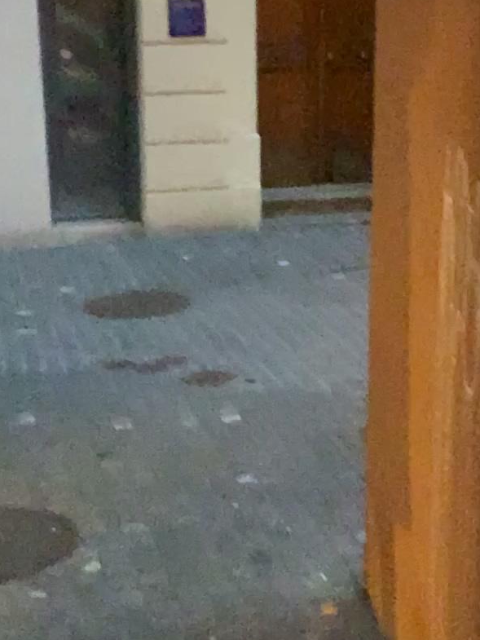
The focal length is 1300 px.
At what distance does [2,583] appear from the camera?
4.54 meters

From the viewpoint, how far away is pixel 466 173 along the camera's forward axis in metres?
2.94

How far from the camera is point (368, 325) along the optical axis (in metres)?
4.02

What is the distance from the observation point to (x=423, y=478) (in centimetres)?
348

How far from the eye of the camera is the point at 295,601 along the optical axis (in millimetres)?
4381
